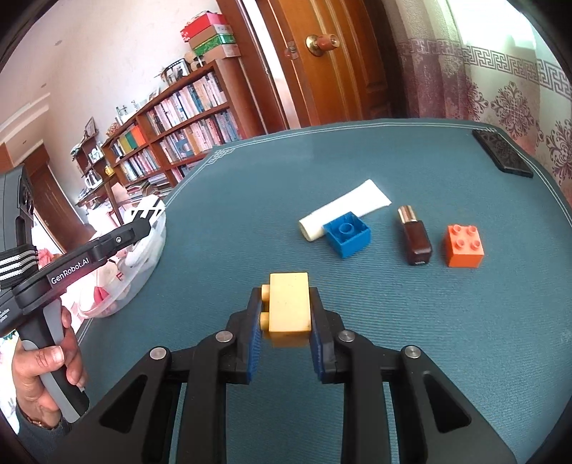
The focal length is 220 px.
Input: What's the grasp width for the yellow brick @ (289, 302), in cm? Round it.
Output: 2 cm wide.
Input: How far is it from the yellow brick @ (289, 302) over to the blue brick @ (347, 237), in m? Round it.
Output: About 0.11 m apart.
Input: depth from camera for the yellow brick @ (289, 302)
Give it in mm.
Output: That's 100 mm.
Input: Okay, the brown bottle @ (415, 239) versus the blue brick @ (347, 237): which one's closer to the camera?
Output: It's the brown bottle.
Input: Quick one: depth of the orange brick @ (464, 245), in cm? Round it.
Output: About 13 cm.
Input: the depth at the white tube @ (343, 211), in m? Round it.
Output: Around 0.21 m.
